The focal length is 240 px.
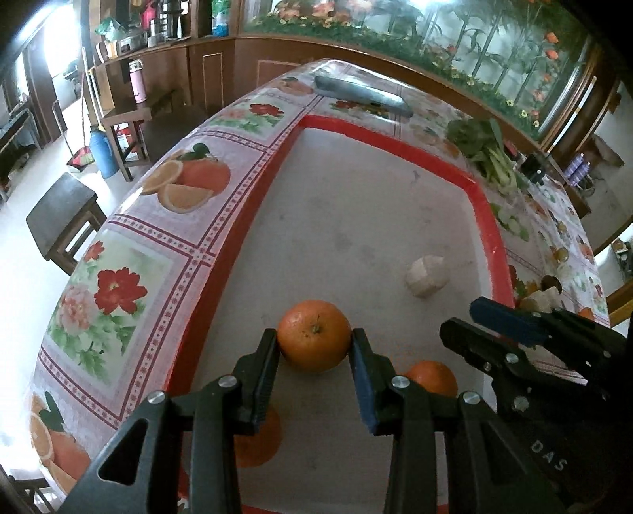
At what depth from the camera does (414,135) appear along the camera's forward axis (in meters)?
0.28

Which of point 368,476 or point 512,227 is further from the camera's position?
point 512,227

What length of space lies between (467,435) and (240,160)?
0.23 m

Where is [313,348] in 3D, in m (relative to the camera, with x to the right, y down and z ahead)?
(0.000, 0.032, 0.100)

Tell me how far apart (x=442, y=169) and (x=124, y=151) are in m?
1.57

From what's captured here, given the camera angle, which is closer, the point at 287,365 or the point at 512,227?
the point at 287,365

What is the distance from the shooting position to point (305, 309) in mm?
108

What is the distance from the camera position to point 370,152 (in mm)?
217

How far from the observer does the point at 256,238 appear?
15.5 cm

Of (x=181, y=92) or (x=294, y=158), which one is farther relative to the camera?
(x=181, y=92)

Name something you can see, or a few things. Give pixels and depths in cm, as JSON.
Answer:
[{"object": "fruit-print cloth", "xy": [131, 277], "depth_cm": 12.3}]

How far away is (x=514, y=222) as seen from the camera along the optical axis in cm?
23.9

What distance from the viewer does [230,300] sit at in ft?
0.43

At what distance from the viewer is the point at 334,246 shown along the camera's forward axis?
164 millimetres

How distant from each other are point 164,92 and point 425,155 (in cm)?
132.9

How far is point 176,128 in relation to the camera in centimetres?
66.2

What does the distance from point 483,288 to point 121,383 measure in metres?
0.27

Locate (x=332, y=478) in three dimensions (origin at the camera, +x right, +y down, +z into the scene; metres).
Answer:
(0.011, 0.111, 0.096)
